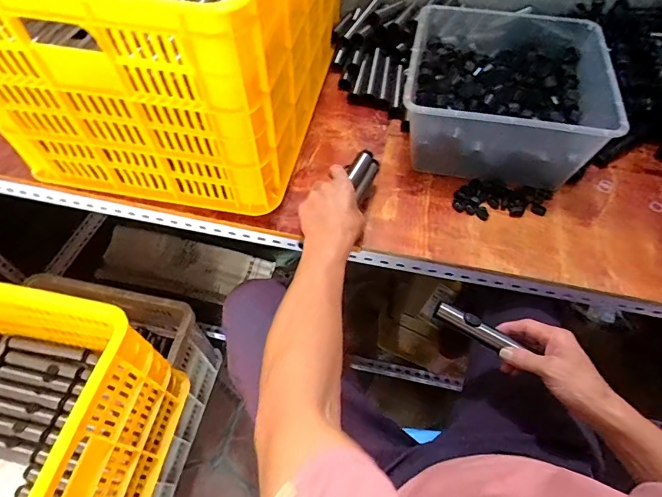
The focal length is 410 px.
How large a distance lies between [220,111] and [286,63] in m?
0.14

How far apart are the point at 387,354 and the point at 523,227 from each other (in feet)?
2.14

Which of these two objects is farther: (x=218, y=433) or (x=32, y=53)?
(x=218, y=433)

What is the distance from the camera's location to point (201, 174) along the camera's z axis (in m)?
0.58

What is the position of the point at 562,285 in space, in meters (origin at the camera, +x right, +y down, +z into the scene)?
(0.327, 0.053, 0.566)

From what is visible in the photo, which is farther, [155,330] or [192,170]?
[155,330]

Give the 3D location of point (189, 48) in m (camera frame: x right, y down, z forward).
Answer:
(-0.144, -0.203, 0.416)

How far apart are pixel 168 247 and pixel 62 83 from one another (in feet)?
2.74

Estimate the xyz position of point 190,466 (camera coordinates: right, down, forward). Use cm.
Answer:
(-35.6, 55.4, 104.1)

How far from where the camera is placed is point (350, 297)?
1.16 meters

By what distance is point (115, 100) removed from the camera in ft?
1.64

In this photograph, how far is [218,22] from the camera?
387 mm

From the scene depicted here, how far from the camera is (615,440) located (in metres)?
0.43

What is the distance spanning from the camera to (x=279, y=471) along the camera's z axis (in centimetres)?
29.4

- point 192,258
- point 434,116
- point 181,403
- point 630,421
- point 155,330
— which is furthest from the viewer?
point 192,258

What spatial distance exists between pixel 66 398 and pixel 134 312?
313 mm

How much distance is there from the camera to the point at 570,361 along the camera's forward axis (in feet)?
1.45

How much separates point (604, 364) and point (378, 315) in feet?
1.95

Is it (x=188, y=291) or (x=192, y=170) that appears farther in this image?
(x=188, y=291)

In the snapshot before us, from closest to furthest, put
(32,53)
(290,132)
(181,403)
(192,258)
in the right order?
(32,53)
(290,132)
(181,403)
(192,258)

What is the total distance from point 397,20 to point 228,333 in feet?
2.31

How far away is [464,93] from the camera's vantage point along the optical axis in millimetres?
677

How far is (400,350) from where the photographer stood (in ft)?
3.74
